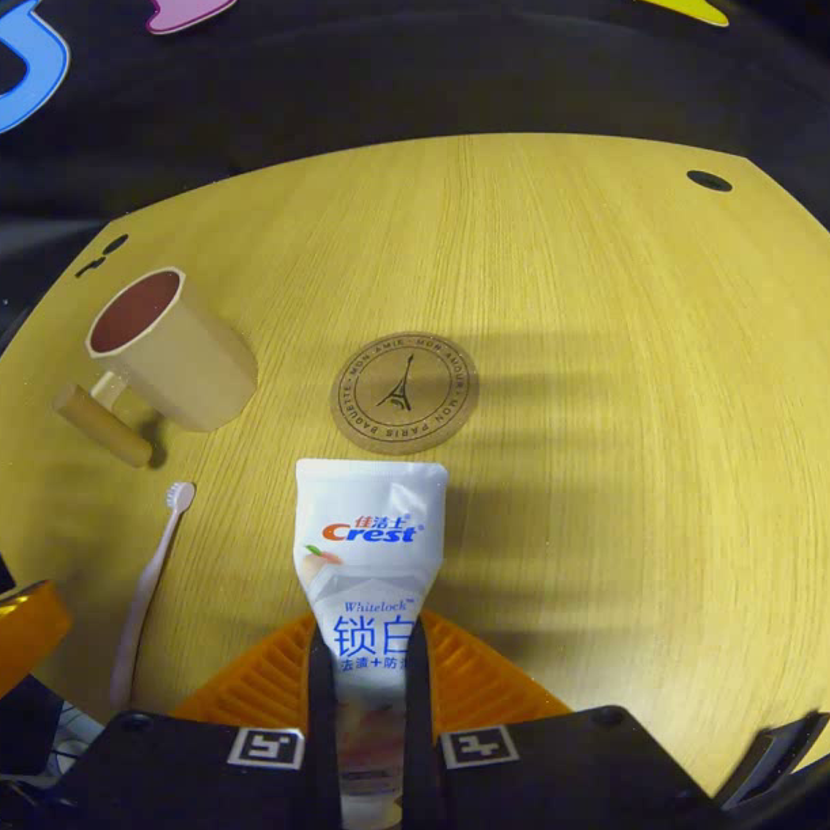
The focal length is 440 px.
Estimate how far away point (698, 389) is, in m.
0.203
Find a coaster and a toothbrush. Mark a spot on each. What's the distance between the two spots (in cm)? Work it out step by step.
Coaster: pixel (406, 381), depth ≈ 27.4 cm
Toothbrush: pixel (182, 489), depth ≈ 27.3 cm
Difference in the image plane ≈ 16.8 cm
Depth difference = 27.4 - 27.3 = 0.1 cm
Straight-line distance = sqrt(difference in the image plane^2 + depth difference^2) = sqrt(16.8^2 + 0.1^2) = 16.8 cm
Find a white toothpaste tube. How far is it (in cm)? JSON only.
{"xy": [357, 595], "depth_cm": 12.4}
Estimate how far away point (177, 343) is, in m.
0.238
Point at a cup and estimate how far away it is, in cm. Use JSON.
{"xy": [170, 353], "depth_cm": 23.9}
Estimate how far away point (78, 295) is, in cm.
55.3
